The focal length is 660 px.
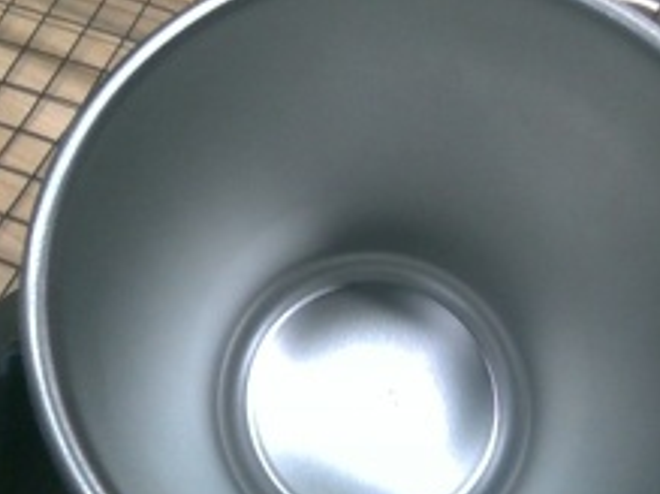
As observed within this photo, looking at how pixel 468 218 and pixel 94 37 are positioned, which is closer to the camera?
pixel 468 218

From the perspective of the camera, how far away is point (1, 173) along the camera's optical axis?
186 mm

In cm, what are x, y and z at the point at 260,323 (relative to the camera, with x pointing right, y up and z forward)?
(-1.2, -1.3, 11.1)

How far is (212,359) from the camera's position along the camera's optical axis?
0.099 meters

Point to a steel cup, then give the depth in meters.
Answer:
(426, 275), 0.114 meters

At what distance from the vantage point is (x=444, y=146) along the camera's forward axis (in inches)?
3.65

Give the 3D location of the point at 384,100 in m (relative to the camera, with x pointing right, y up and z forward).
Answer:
(0.007, 0.020, 0.089)

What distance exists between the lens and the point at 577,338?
94 mm

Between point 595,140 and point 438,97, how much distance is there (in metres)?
0.021

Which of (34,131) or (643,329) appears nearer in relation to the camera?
(643,329)

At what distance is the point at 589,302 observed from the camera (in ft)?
0.300

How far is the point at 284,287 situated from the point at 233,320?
1.2 centimetres

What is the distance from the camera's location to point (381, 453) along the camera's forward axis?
4.17 inches

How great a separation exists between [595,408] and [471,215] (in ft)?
0.107

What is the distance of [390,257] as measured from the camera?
113 mm

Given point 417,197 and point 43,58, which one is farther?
point 43,58

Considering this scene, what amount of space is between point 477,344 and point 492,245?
0.022 metres

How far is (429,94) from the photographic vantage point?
3.44 inches
